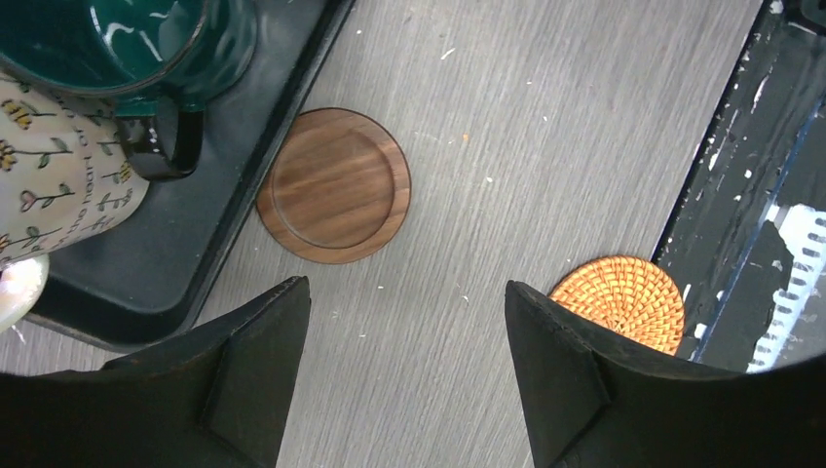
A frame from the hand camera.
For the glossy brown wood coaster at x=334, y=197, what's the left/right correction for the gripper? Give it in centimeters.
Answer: Left: 4.3 cm.
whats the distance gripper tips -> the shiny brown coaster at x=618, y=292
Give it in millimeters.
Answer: ~196 mm.
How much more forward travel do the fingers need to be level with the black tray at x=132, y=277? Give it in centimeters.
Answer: ~5.6 cm.
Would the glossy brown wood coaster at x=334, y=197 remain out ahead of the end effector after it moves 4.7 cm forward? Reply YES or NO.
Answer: YES.
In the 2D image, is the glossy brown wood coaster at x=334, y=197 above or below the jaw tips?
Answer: Above.
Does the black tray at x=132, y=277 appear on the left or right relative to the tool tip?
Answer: Left.
